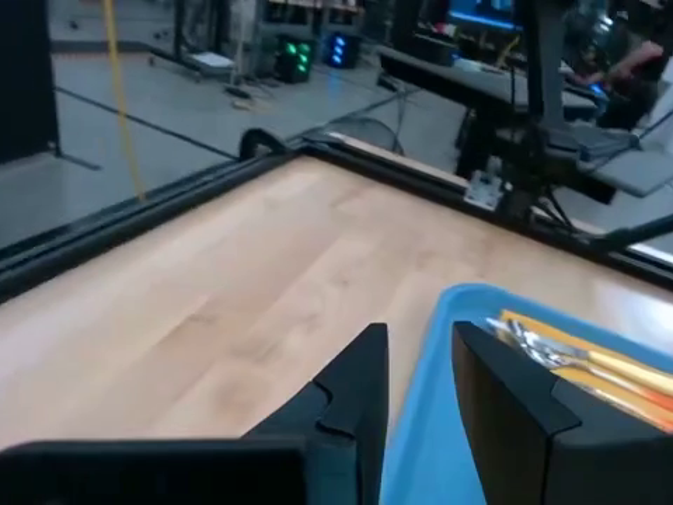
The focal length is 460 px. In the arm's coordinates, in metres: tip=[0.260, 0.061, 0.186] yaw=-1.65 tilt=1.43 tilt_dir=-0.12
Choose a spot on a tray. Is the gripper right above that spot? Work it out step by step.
Tray: pixel (431, 477)
Where the gripper would land: below the picture
Offset right in the picture ≈ 0.083 m
Offset up in the picture ≈ 0.113 m
Picture right, in the arm's axes = (cos(yaw), sin(yaw)) = (cos(-1.65), sin(-1.65)) = (-0.079, -0.997)
Picture up, in the arm's axes = (-sin(yaw), cos(yaw)) = (0.997, -0.079)
Move = offset right × picture right + offset up × picture up = 0.083 × (-0.079, -0.997) + 0.113 × (0.997, -0.079) = (0.106, -0.092) m
Target = tip + move = (0.260, 0.061) + (0.106, -0.092) = (0.366, -0.031) m
Length of the move = √(0.106² + (-0.092)²) = 0.140 m
Lined up (within 0.02 m)? 0.140 ≥ 0.02, so no
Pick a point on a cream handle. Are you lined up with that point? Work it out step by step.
Cream handle: pixel (668, 385)
Where the gripper would land: below the picture
Offset right in the picture ≈ 0.335 m
Offset up in the picture ≈ 0.242 m
Picture right, in the arm's axes = (cos(yaw), sin(yaw)) = (cos(-1.65), sin(-1.65)) = (-0.079, -0.997)
Picture up, in the arm's axes = (-sin(yaw), cos(yaw)) = (0.997, -0.079)
Move = offset right × picture right + offset up × picture up = 0.335 × (-0.079, -0.997) + 0.242 × (0.997, -0.079) = (0.215, -0.353) m
Target = tip + move = (0.260, 0.061) + (0.215, -0.353) = (0.475, -0.292) m
Length of the move = √(0.215² + (-0.353)²) = 0.413 m
Lined up (within 0.02 m)? 0.413 ≥ 0.02, so no
